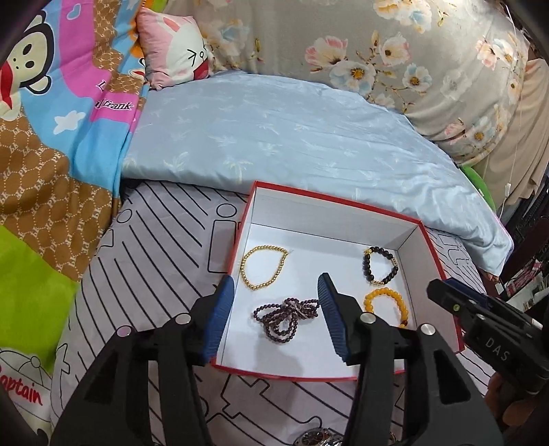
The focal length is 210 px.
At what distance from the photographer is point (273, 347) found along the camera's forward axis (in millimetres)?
166

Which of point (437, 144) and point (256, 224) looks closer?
point (256, 224)

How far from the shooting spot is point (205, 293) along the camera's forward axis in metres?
0.189

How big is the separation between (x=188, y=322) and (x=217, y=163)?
0.801ft

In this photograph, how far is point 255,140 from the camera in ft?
1.127

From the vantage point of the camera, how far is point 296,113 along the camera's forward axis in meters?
0.515

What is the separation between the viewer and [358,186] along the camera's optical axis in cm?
31.4

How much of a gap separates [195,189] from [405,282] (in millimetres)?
322

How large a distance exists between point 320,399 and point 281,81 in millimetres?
999

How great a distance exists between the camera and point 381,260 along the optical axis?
0.260 metres

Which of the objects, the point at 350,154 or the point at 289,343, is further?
the point at 350,154

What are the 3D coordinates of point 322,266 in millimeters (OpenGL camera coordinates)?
(56, -50, -239)

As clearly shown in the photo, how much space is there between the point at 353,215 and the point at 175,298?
21.7cm

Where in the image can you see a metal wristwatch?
[317,437]

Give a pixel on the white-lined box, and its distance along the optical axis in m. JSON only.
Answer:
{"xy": [343, 219], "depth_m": 0.249}

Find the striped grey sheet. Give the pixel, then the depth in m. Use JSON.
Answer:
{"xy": [164, 240], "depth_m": 0.219}

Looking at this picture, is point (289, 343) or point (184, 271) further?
point (184, 271)

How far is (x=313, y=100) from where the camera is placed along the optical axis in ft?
2.259

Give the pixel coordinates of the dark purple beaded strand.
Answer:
(286,317)

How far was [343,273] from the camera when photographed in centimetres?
23.7

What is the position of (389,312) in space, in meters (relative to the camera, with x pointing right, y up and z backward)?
(0.136, -0.105, -0.206)
